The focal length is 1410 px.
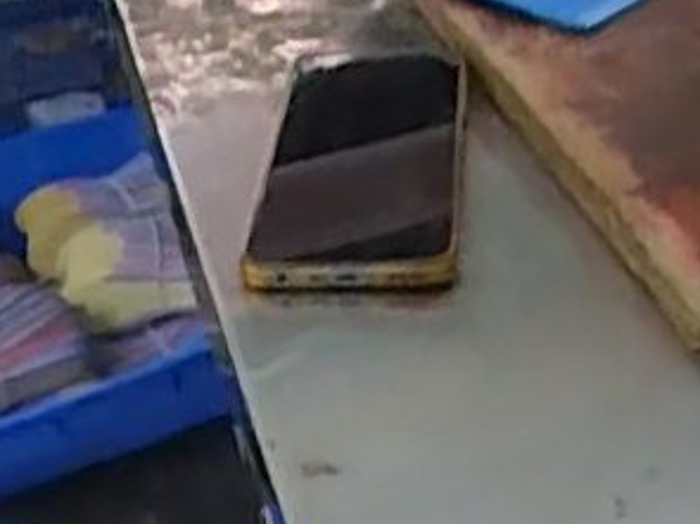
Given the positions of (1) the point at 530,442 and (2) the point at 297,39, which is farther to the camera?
(2) the point at 297,39

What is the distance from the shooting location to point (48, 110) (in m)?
1.815

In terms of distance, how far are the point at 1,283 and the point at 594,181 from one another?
1.147 meters

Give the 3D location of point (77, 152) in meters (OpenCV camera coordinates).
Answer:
(-0.331, -0.132, 1.706)

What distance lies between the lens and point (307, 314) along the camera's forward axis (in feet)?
1.548

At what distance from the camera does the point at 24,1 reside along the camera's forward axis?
172.3 centimetres

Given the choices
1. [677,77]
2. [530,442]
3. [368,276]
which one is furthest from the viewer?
[677,77]

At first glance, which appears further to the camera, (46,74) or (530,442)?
(46,74)

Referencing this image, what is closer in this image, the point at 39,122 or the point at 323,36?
the point at 323,36

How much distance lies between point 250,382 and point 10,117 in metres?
1.451

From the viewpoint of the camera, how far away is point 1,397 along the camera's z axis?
141.8 cm

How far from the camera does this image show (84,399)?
134.1cm

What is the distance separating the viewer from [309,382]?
43.5cm

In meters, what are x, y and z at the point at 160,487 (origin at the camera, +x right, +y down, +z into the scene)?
(-0.183, 0.217, 1.351)

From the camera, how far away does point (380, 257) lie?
47.6 cm

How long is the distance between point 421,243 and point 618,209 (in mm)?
68

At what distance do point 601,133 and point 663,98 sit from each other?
0.034 metres

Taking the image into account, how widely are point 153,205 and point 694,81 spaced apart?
1.117 meters

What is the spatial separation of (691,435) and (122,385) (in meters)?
0.976

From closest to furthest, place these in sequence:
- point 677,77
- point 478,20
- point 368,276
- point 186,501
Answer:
point 368,276 < point 677,77 < point 478,20 < point 186,501

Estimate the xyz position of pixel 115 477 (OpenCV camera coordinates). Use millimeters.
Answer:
(-235, 216, 1405)

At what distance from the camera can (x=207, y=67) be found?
0.627 metres

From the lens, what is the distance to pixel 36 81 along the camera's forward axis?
1.786 metres
